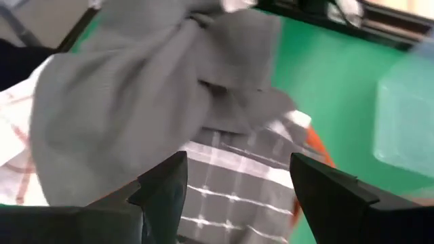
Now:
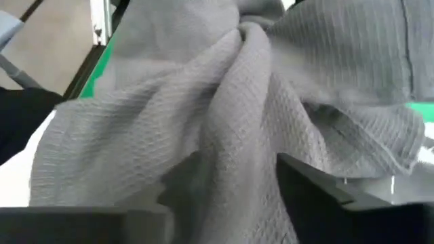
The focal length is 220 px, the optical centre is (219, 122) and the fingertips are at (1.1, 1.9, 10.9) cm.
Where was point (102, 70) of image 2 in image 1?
[88, 33]
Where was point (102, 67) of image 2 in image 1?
[90, 30]
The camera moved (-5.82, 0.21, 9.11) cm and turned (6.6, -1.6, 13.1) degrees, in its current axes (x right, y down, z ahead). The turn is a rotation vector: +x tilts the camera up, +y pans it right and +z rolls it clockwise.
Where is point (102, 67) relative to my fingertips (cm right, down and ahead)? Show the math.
Match in image 1: (90, 30)
Lens distortion: too large to triangulate
Depth by eye ≈ 29.7 cm
Right of the camera = (x - centre x) × depth / focal length = (102 - 219) × 29.7 / 220 = -15.8 cm
Down from the camera = (y - centre y) × depth / focal length = (67 - 122) × 29.7 / 220 = -7.4 cm
From the fingertips = (right, down, depth) - fingertips = (-15.8, -7.4, 29.7) - (1.1, 1.9, 10.9) = (-16.9, -9.3, 18.8) cm
Between the fingers? no
